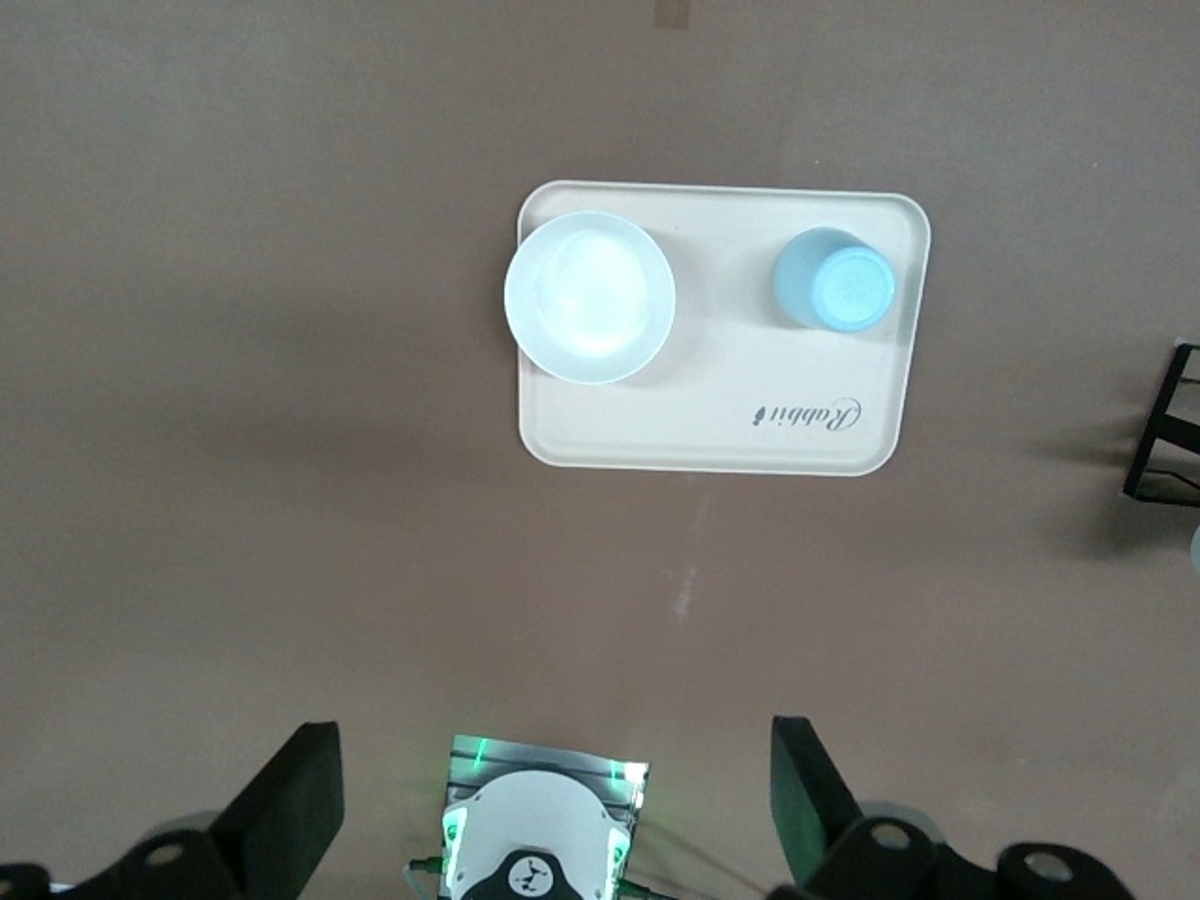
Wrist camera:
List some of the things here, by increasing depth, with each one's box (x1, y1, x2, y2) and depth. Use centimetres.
- blue cup: [772, 227, 896, 332], 47.0 cm
- white bowl: [504, 212, 675, 384], 54.8 cm
- white rectangular tray: [518, 182, 930, 476], 58.6 cm
- black metal rack: [1123, 343, 1200, 506], 59.9 cm

